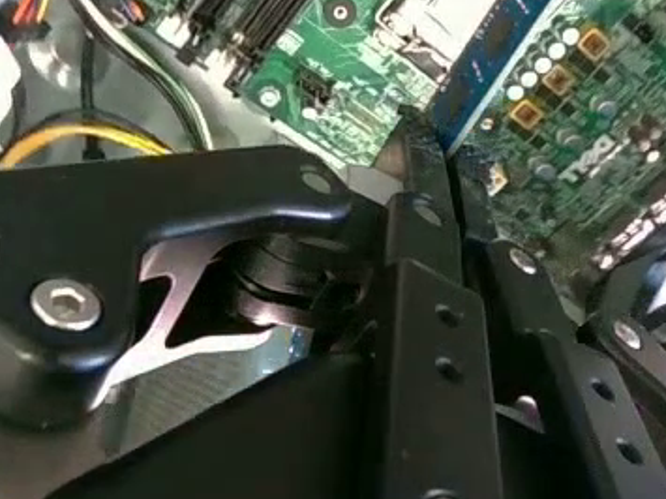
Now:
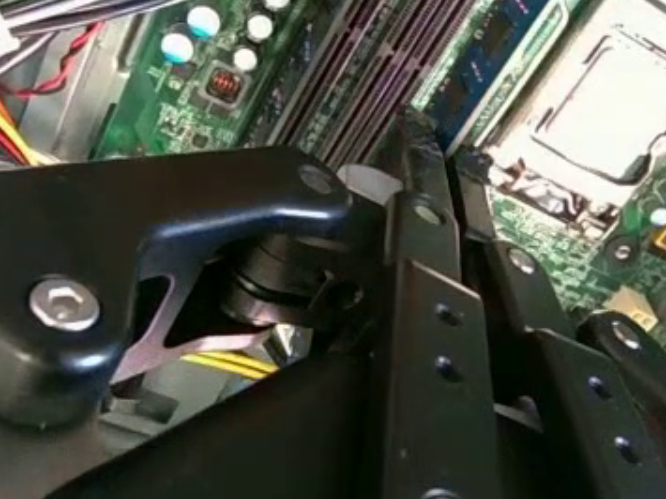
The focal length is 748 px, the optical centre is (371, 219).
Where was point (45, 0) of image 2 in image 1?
out of view
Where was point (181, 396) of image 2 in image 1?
hidden
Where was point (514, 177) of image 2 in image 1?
[408, 42]
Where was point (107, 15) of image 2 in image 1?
out of view
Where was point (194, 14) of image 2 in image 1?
out of view
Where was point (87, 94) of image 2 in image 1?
out of view
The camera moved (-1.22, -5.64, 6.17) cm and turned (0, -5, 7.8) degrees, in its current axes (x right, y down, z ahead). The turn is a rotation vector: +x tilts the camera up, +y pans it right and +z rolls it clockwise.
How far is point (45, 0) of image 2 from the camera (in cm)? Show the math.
Match in image 1: out of view, so can't triangulate
Estimated depth ≈ 11.8 cm
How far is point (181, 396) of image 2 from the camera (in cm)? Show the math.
Match in image 1: hidden, so can't triangulate
Estimated depth ≈ 27.3 cm
